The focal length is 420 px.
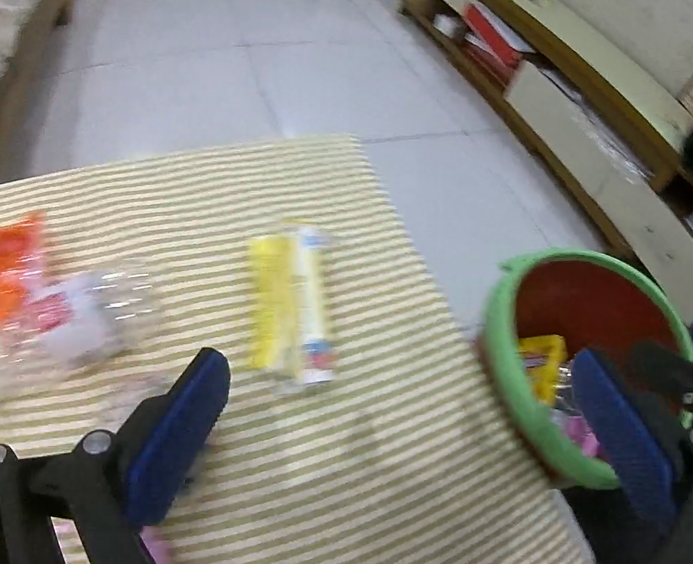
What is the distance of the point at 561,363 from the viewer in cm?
44.7

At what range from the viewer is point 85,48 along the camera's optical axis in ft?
3.862

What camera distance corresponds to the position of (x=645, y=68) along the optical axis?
1078 millimetres

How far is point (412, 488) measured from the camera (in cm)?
26.7

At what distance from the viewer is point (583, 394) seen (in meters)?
0.095

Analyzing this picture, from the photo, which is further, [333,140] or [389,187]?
[389,187]

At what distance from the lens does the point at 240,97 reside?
1.157 meters

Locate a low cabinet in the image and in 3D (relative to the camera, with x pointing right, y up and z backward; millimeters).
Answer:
[578,73], at (662, 595, -984)

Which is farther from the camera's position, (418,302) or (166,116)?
(166,116)

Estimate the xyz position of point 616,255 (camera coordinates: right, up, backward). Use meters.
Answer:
(0.770, 0.059, -1.043)

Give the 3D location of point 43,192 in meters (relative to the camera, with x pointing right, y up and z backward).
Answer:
(-0.298, 0.073, -0.328)

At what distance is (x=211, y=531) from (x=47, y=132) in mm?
1198

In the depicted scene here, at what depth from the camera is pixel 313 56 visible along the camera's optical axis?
4.437 ft

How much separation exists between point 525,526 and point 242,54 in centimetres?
149.1

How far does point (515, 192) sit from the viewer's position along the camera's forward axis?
3.801 feet

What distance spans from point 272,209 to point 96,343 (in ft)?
0.654

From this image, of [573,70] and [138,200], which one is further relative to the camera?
[573,70]

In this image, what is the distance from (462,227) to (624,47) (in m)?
0.992
